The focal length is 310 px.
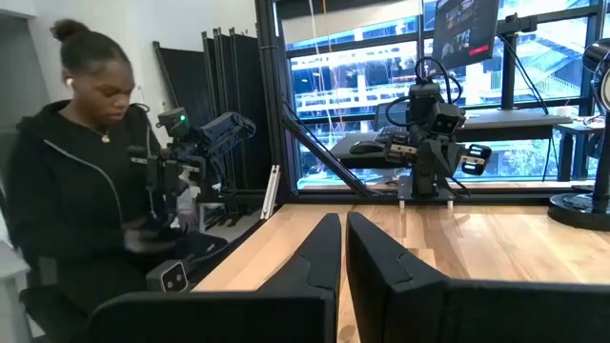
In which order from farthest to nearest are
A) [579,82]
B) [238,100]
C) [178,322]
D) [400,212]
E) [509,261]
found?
[579,82] > [238,100] > [400,212] > [509,261] > [178,322]

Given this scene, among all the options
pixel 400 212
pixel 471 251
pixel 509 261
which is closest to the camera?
pixel 509 261

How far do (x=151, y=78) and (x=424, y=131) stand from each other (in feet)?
9.367

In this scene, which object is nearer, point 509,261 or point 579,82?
point 509,261

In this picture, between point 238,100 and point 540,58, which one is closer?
point 238,100

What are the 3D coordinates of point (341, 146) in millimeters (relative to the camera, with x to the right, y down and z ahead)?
(126, -104, 1259)

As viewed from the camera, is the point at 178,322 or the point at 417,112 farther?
the point at 417,112

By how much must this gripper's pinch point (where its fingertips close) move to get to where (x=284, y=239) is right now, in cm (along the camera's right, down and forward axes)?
(-6.2, 11.5, 50.1)

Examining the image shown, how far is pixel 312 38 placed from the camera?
11.425ft

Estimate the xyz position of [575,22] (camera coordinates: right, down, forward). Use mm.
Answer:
(2502, -1416, 2897)

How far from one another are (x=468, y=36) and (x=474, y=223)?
30.85 inches

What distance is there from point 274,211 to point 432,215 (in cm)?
36.8

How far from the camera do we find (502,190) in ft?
2.399

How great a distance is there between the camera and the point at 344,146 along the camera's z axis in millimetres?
1247

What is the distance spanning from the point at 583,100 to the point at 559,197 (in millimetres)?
3288

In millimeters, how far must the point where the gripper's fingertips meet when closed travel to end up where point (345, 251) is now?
20

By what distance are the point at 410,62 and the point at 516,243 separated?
10.313 ft

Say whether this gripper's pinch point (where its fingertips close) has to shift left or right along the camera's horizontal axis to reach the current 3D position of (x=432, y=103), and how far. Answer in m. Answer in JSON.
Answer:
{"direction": "right", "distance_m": 0.222}

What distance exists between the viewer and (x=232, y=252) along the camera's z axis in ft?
1.888

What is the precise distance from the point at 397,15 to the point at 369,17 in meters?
0.298

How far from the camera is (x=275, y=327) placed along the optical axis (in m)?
0.036

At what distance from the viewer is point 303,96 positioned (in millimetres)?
3613

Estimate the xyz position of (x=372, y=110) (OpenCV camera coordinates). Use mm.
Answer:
(692, -696, 3474)

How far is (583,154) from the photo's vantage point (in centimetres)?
224.5

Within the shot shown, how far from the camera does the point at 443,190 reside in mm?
744

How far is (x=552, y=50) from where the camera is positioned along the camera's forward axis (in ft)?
9.809

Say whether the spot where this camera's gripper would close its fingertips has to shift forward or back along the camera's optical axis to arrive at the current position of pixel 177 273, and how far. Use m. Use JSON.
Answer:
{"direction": "forward", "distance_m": 0.332}
